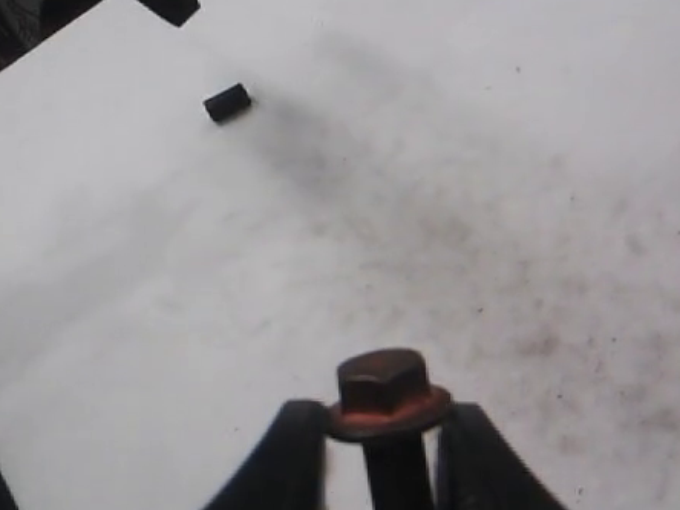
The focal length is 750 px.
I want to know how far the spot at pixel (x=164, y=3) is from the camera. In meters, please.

0.462m

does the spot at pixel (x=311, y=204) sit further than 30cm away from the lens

yes

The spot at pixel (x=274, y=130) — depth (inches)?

22.1in

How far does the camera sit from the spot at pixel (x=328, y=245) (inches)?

18.5in

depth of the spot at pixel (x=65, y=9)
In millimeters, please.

2011mm

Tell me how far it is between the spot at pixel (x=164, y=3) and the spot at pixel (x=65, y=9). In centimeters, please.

173.3cm

